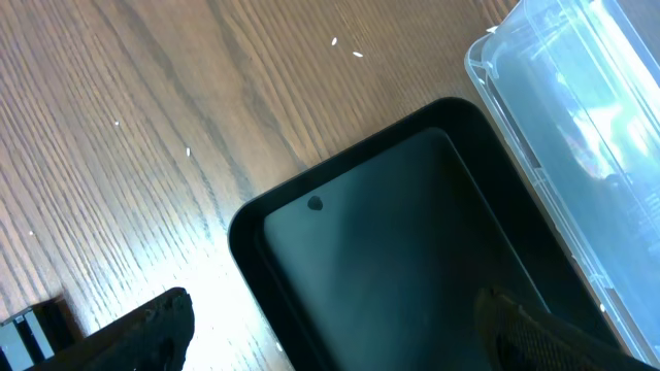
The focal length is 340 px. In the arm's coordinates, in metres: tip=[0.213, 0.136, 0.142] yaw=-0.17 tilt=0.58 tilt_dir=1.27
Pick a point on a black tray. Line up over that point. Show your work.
Black tray: at (406, 226)
Going straight down, the gripper lands at: (313, 255)
Gap right in the image ≈ 0.071 m
Gap up in the image ≈ 0.022 m
Image right, in the arm's axes = (cos(yaw), sin(yaw)) = (cos(-0.17), sin(-0.17)) = (0.986, -0.169)
Image up, in the arm's axes = (-sin(yaw), cos(yaw)) = (0.169, 0.986)
Move = gap right * image right + gap up * image up = 0.071 * (0.986, -0.169) + 0.022 * (0.169, 0.986) = (0.074, 0.010) m
New position = tip + move = (0.213, 0.136) + (0.074, 0.010) = (0.287, 0.146) m
Distance to move = sqrt(0.074^2 + 0.010^2) = 0.075 m
Lined up before moving (within 0.02 m)? 0.075 >= 0.02, so no
